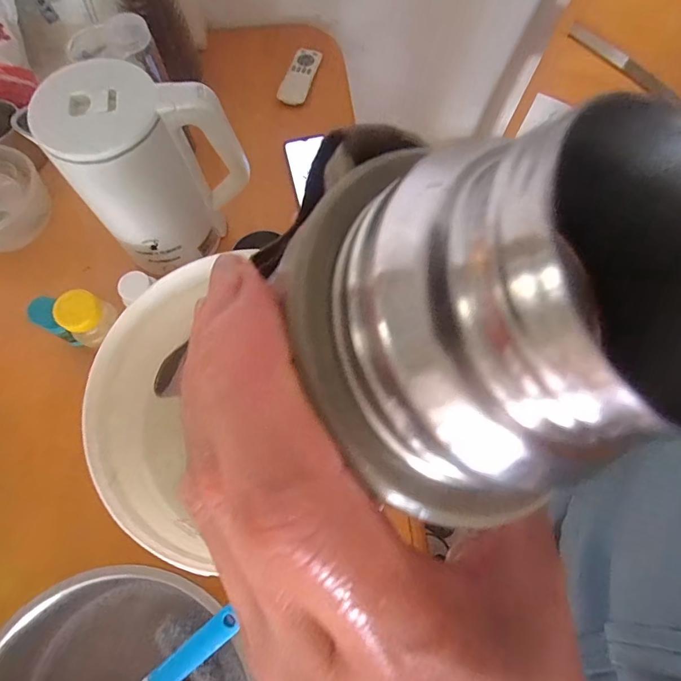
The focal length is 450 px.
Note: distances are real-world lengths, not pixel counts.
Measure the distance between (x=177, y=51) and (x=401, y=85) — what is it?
2.083 ft

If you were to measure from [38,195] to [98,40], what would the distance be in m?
0.23

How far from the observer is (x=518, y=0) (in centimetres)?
90.1

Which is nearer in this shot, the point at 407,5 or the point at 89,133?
the point at 89,133

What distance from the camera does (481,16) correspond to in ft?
3.13

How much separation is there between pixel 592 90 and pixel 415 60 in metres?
0.42

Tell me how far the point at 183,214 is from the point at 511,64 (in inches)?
34.46

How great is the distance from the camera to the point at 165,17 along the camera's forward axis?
0.70 metres

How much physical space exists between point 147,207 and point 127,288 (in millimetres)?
104

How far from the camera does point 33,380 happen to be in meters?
0.64

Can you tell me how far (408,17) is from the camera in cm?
98.7

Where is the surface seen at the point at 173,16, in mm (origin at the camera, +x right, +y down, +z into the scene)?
(-263, -511, 703)

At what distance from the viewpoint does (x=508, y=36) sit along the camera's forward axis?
39.64 inches

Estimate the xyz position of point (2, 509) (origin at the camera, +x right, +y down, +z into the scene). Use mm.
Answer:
(-428, 214, 565)

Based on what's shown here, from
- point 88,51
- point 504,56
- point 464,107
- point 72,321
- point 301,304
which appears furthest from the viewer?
point 464,107

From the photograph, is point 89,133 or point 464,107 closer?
point 89,133

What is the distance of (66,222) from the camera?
0.74 metres

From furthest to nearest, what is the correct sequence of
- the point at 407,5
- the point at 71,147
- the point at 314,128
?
the point at 407,5 > the point at 314,128 > the point at 71,147

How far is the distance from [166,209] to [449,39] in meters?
0.85

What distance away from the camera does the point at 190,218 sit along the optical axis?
1.946 ft

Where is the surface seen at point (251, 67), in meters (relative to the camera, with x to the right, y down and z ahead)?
(-0.156, -0.479, 0.784)

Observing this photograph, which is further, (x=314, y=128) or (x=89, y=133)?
(x=314, y=128)

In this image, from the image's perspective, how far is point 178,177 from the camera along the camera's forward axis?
534 millimetres
